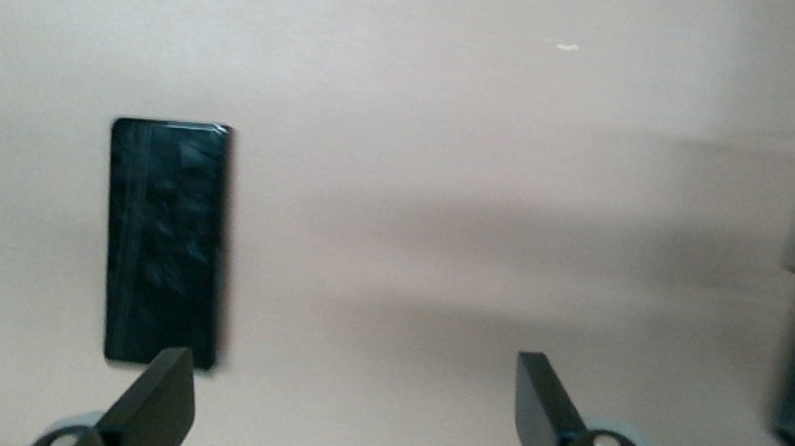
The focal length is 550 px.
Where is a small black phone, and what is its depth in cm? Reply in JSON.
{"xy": [169, 164], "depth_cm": 33.8}
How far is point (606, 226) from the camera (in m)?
0.332
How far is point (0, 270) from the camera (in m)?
0.353
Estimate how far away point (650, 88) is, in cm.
32.2
